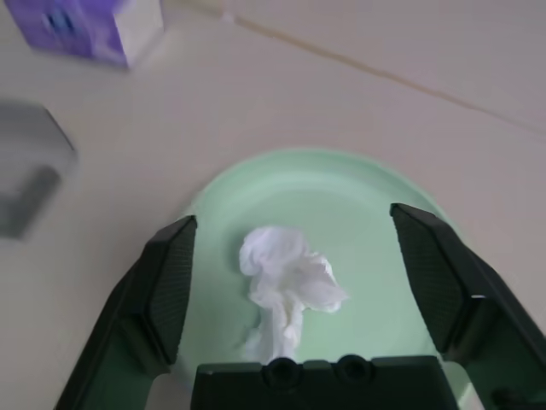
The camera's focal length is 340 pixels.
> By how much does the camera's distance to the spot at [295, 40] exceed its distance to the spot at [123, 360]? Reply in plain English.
Seen from the camera, the spot at [295, 40] lies further off than the spot at [123, 360] by about 32.2 cm.
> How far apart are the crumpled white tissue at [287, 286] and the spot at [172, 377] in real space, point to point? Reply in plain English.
A straight line from the crumpled white tissue at [287, 286] to the spot at [172, 377] would be 8.2 cm long.
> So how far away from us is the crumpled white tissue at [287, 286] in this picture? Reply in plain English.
Along the camera's viewing axis, the crumpled white tissue at [287, 286] is 20.7 cm out.
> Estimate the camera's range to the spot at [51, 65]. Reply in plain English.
From the lens, the spot at [51, 65] is about 31.3 cm away.
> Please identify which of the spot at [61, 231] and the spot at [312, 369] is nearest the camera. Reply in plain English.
Measured from the camera, the closer of the spot at [61, 231] and the spot at [312, 369] is the spot at [312, 369].
